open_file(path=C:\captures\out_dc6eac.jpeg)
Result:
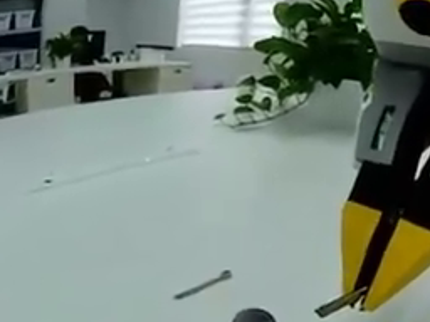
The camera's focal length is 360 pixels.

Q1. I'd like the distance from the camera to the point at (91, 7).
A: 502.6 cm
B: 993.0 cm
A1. A

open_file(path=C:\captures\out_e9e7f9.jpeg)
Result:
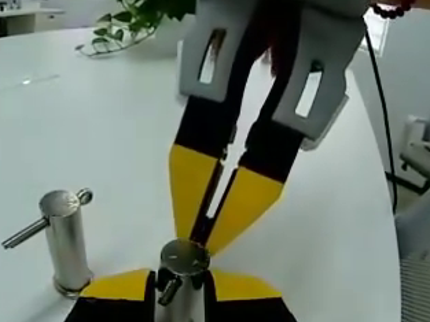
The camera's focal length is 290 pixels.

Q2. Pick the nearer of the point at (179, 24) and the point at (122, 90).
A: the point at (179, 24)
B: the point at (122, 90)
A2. B

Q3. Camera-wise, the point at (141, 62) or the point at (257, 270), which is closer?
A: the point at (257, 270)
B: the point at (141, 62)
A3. A

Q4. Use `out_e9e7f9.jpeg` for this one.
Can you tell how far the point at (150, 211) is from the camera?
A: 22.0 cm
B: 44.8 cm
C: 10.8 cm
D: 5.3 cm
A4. A

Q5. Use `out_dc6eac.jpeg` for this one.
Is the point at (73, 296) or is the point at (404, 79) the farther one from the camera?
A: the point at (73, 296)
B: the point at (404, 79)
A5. A

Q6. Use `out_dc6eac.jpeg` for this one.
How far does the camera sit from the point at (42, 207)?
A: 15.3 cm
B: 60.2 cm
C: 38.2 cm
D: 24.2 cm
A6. C

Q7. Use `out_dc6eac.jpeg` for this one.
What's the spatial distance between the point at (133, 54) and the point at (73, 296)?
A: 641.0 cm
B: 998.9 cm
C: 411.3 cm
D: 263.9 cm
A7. C

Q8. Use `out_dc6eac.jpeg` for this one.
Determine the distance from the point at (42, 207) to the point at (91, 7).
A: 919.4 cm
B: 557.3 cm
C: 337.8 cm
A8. B

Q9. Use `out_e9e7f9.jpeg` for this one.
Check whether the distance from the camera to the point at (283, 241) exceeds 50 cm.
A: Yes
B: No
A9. B

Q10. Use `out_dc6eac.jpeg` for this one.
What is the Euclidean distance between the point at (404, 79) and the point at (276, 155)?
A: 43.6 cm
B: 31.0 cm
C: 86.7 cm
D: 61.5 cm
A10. A

